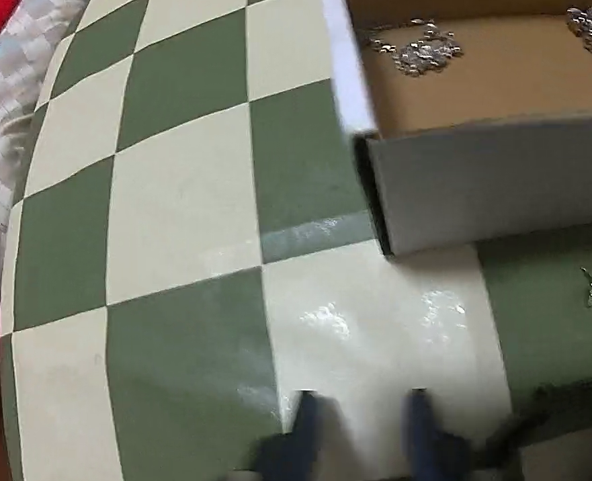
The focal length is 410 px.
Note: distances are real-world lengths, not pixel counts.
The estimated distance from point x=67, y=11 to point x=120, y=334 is 15.0 inches.
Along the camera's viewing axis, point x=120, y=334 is 6.2 inches out.
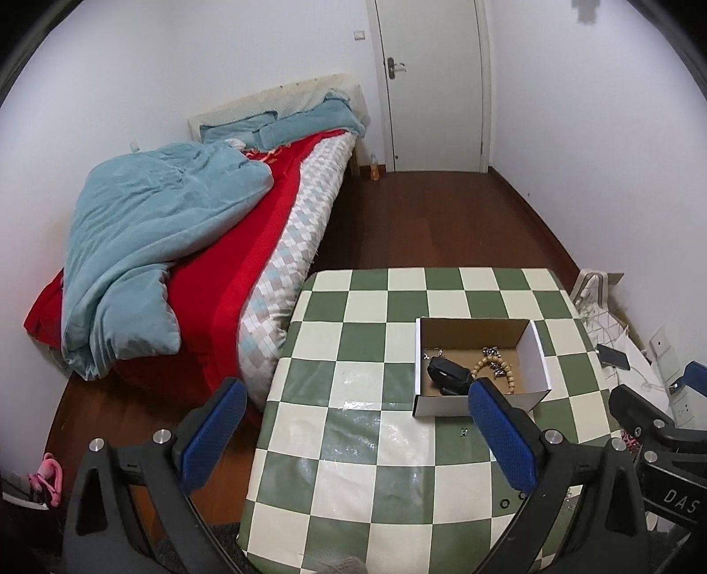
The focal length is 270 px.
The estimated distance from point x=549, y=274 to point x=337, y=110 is 70.8 inches.
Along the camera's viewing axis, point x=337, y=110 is 62.8 inches out.
